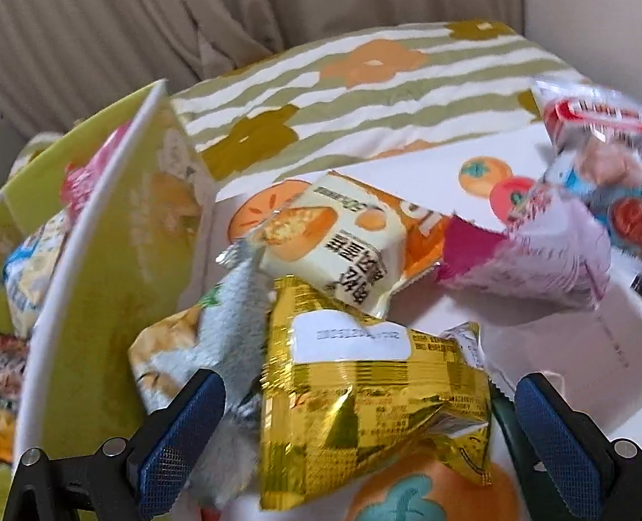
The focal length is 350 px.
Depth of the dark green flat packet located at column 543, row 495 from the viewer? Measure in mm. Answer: 108 millimeters
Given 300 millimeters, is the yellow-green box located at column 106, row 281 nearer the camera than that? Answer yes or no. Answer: Yes
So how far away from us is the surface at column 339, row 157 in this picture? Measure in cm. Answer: 55.9 centimeters
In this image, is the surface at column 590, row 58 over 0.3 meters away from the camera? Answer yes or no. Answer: Yes
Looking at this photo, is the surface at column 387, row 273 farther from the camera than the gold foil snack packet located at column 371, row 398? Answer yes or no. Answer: Yes
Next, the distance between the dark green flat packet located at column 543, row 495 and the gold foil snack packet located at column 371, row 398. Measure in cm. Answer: 10.4 centimeters
